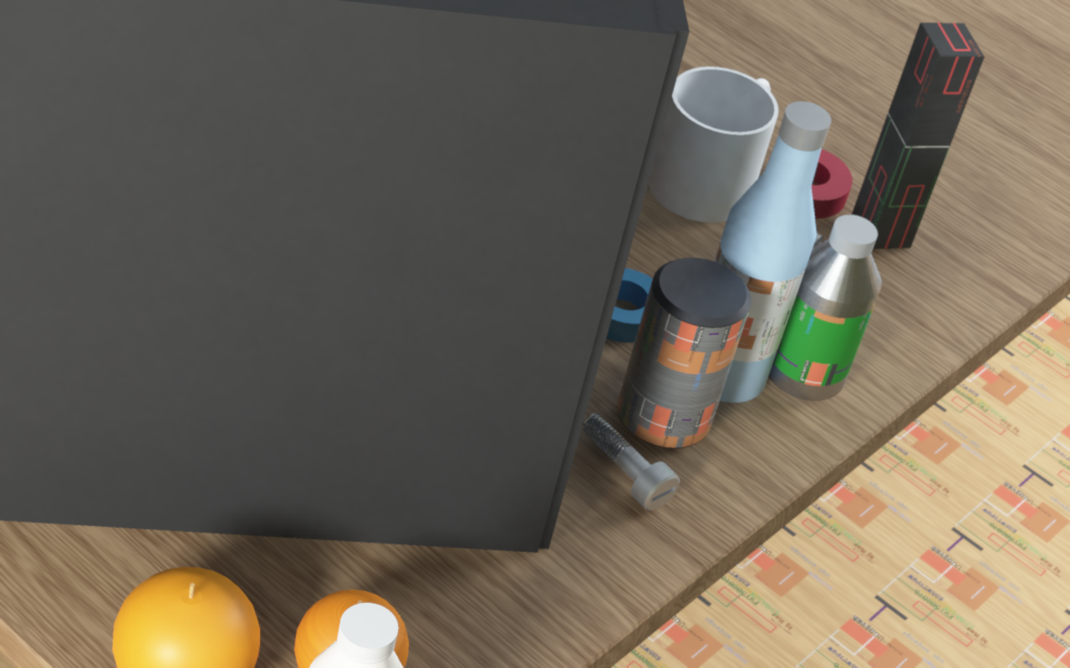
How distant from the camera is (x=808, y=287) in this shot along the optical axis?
1494mm

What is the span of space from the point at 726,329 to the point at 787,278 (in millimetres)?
71

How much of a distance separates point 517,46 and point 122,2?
0.655ft

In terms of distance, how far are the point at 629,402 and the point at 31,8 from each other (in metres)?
0.543

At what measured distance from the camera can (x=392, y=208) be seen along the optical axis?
1.196 m

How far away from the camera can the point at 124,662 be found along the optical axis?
123.1 cm

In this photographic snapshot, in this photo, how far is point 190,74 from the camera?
1124 millimetres

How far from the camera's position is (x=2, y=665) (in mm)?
2107

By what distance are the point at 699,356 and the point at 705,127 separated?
254 millimetres

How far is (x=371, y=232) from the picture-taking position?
1.207 m

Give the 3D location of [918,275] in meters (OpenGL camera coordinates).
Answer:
(0.292, 0.045, -1.675)

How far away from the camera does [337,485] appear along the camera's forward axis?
134.6cm

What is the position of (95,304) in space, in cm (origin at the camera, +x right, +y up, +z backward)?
(-24.5, 1.7, -122.9)

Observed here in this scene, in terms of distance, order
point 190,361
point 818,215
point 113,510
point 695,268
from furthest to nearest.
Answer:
point 818,215
point 695,268
point 113,510
point 190,361

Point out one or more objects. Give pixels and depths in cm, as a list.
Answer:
- bolt [644, 475]: 143.2 cm

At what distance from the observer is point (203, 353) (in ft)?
4.137

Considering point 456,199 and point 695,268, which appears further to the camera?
point 695,268

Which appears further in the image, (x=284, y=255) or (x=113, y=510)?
(x=113, y=510)
